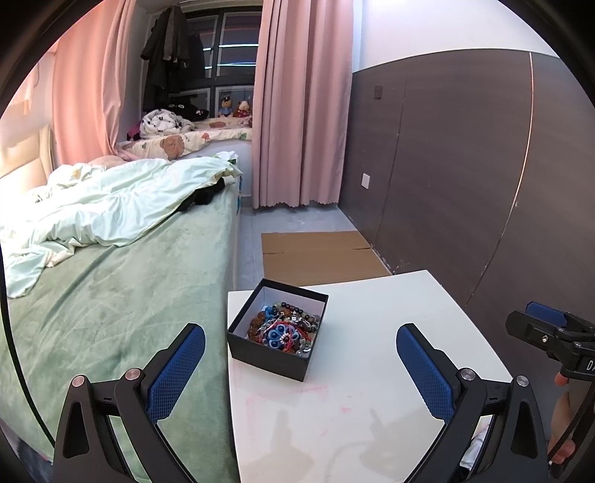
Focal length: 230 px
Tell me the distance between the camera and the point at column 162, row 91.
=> 139.4 cm
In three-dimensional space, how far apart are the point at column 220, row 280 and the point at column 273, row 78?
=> 143.7 cm
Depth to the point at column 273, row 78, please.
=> 117.0 cm
